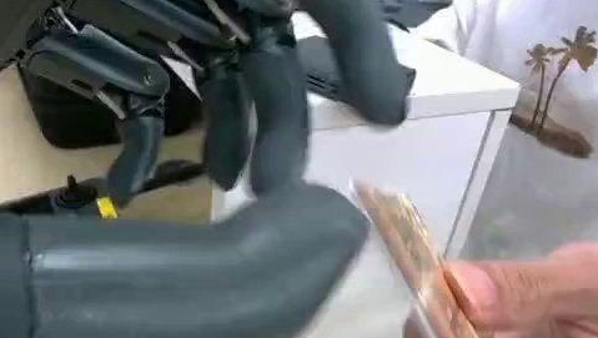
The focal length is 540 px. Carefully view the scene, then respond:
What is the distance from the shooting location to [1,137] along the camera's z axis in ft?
2.038

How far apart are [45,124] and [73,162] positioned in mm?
74

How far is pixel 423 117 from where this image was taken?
0.899 ft

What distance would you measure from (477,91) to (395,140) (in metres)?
0.053

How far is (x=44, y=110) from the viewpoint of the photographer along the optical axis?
63.1cm

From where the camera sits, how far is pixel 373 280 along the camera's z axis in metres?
0.347

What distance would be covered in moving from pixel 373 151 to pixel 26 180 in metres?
0.433

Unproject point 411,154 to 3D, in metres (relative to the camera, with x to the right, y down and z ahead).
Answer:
(0.058, -0.008, 0.283)

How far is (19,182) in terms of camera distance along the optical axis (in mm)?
554

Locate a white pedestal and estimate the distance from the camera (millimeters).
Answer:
(408,156), 283 millimeters

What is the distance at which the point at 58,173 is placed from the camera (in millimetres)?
574

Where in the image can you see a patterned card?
(440, 304)

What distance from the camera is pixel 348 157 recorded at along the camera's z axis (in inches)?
10.38

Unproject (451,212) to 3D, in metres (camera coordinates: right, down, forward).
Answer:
(0.090, 0.026, 0.324)

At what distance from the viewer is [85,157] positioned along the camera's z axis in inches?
23.98
